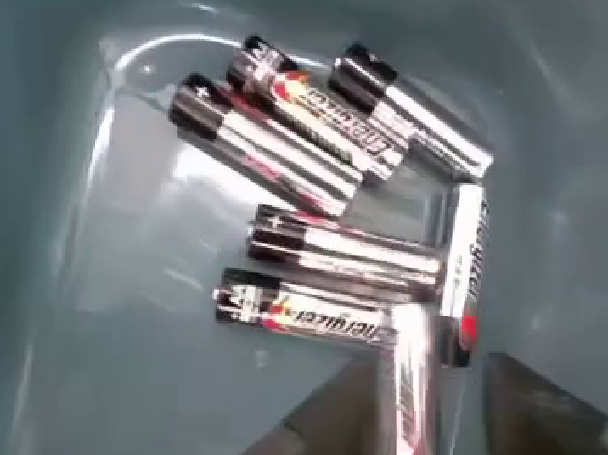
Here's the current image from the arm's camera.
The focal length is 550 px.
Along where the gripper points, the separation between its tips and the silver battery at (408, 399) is 1 in.
